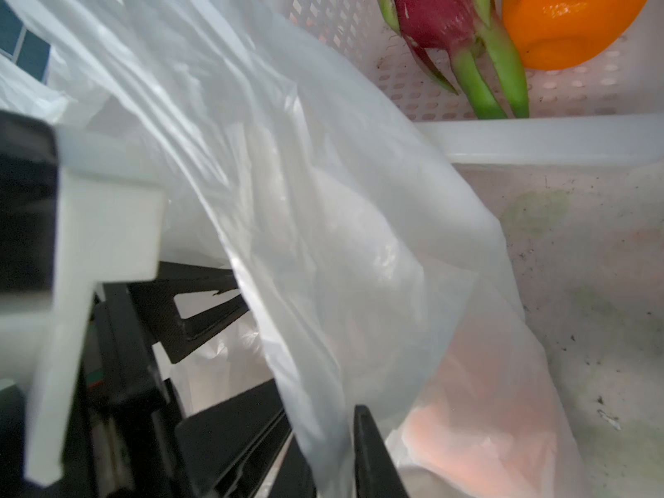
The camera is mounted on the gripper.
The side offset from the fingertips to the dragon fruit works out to 9.0 centimetres to the right.
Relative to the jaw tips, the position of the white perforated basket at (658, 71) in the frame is higher.
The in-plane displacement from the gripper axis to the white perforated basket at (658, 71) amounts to 20.6 centimetres to the right and 10.8 centimetres up.
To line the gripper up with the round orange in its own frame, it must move 12.7 centimetres up.
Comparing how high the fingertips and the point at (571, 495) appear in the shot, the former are higher.
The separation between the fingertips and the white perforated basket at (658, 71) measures 27.3 centimetres.
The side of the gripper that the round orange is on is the right.
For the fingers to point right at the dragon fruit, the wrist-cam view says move up.
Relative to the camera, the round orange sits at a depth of 17.0 centimetres.
